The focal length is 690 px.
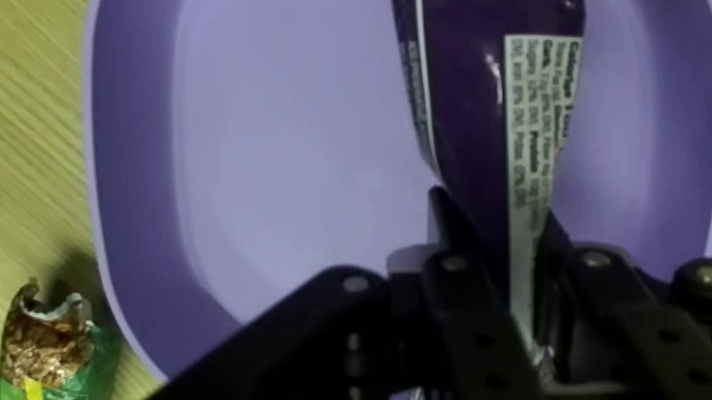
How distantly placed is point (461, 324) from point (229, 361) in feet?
0.11

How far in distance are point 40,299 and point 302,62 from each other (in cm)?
15.1

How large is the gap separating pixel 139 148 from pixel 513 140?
0.14 meters

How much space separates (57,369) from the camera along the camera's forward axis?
0.26 meters

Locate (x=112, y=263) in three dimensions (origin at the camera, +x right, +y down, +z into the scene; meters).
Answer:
(-0.080, 0.021, 0.232)

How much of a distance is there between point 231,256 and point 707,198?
0.16m

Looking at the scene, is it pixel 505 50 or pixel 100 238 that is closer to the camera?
pixel 505 50

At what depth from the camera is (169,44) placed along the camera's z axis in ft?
0.75

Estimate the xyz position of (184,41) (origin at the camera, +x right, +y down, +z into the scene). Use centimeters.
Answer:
(-5.7, -5.3, 23.0)

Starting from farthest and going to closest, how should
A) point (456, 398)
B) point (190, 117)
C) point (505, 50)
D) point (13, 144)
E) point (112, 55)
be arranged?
point (13, 144) > point (190, 117) > point (112, 55) > point (505, 50) > point (456, 398)

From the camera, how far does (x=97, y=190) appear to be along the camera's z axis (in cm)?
22.2

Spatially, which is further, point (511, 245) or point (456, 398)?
point (511, 245)

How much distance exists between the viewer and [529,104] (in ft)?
0.45

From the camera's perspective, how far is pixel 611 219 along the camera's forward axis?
0.21 m

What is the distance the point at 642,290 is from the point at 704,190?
0.08m

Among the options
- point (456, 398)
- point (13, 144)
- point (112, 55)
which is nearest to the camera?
point (456, 398)

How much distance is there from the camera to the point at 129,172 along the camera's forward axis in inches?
9.09

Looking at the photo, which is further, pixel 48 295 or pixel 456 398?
pixel 48 295

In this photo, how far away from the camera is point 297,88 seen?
226 mm

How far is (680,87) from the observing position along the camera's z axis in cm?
18.7

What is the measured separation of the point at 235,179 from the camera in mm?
243

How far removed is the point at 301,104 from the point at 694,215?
121 millimetres

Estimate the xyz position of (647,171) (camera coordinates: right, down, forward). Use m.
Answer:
(0.086, -0.009, 0.203)
